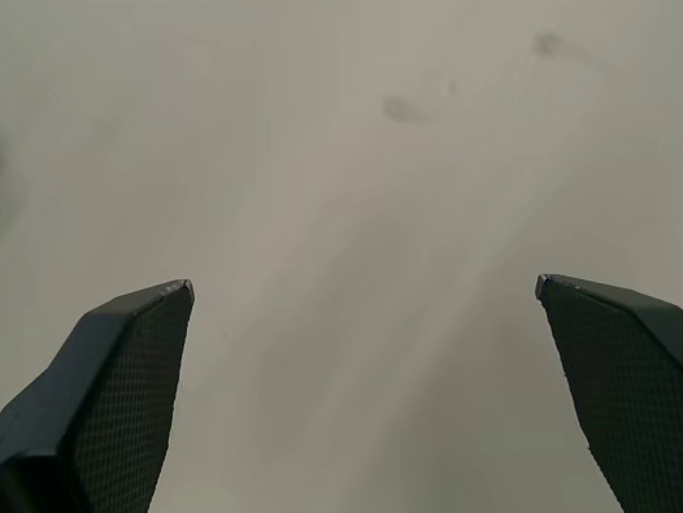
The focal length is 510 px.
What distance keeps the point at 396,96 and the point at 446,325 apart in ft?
0.269

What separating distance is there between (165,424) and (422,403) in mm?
76

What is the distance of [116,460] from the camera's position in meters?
0.064

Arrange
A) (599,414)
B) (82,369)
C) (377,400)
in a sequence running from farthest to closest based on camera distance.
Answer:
(377,400)
(599,414)
(82,369)

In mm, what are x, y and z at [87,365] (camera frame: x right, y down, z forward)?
(-32, 14, 62)

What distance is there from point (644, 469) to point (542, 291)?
1.51 inches

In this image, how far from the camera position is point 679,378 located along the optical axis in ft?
0.211

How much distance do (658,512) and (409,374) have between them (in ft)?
0.262

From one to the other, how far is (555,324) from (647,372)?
28 millimetres

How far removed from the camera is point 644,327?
2.83 inches

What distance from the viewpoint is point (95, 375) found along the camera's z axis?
0.061 metres

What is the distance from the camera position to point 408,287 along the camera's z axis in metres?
0.157

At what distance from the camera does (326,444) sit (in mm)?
140

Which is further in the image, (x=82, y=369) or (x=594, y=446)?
(x=594, y=446)

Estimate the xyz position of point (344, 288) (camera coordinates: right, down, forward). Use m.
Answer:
(0.001, 0.010, 0.162)

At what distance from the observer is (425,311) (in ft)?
0.501

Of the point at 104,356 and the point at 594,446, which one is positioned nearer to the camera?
the point at 104,356

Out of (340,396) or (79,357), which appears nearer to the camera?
(79,357)

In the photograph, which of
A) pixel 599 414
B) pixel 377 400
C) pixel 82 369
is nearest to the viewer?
pixel 82 369

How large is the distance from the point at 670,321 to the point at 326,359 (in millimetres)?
98

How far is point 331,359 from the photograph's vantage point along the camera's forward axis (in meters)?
0.154

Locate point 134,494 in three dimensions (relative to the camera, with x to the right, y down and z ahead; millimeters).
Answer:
(-29, 33, 70)

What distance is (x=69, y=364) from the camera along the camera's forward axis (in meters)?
0.063
